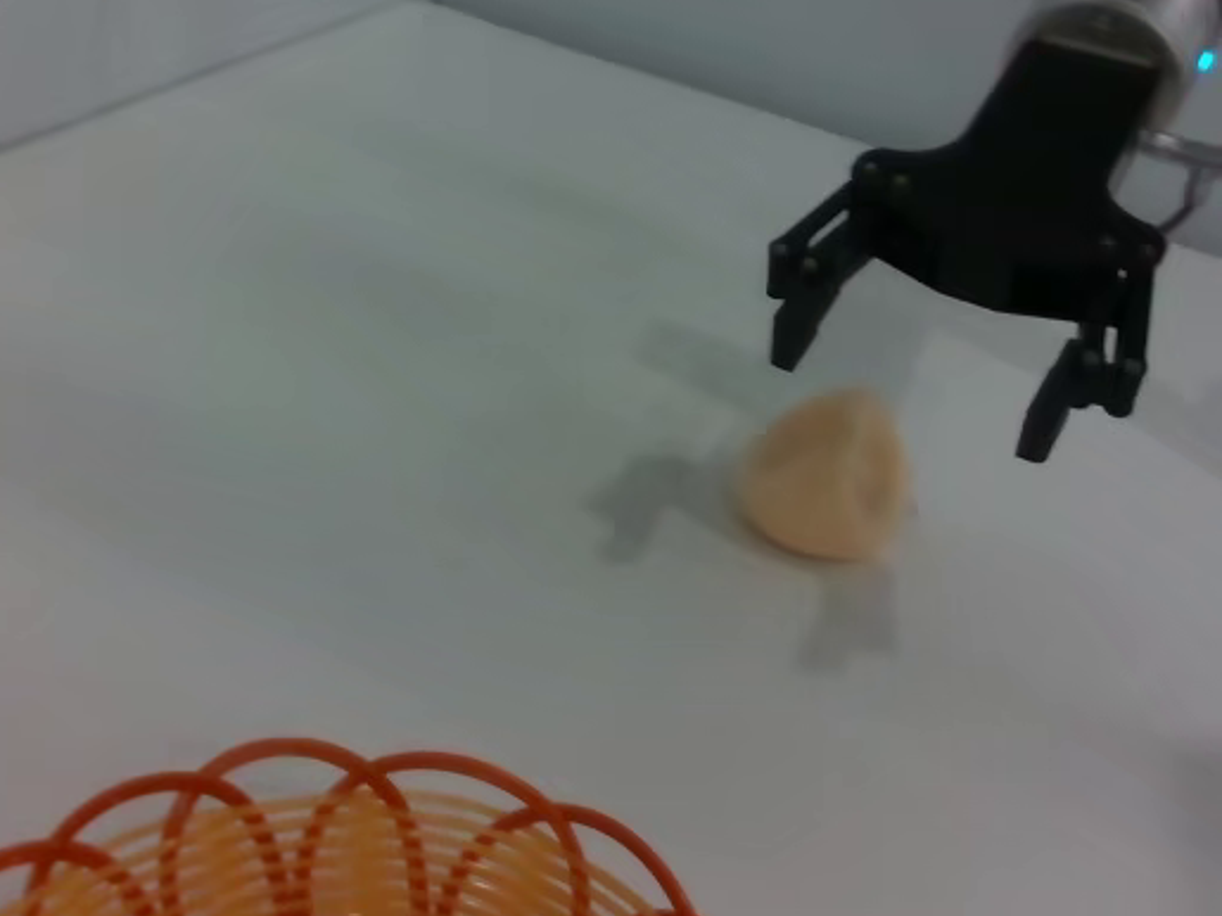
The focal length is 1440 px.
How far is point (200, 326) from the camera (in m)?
0.482
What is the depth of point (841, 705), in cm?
38.7
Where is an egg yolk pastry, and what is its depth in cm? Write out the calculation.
Pixel: (824, 473)
Opposite edges: (807, 555), (840, 390)
Size in the image = sqrt((840 - 807)^2 + (555 - 390)^2) = 168 px
Actual size: about 5.5 cm
Depth = focal length * actual size / size in the image = 1440 * 5.5 / 168 = 47.1 cm
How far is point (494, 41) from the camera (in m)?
0.853
